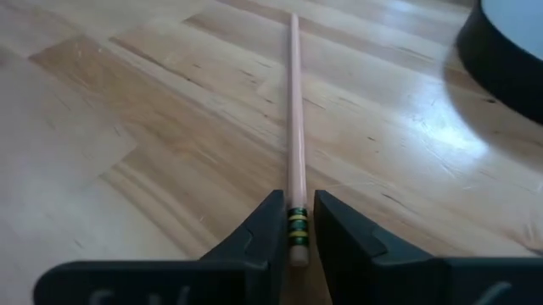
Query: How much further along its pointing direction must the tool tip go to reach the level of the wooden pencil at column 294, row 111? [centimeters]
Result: 4.7
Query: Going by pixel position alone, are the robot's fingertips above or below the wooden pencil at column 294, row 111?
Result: below
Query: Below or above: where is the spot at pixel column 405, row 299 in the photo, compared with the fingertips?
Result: below
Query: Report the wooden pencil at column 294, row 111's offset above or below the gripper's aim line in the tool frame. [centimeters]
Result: up 2.5
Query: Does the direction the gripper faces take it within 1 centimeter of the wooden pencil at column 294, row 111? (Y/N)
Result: N
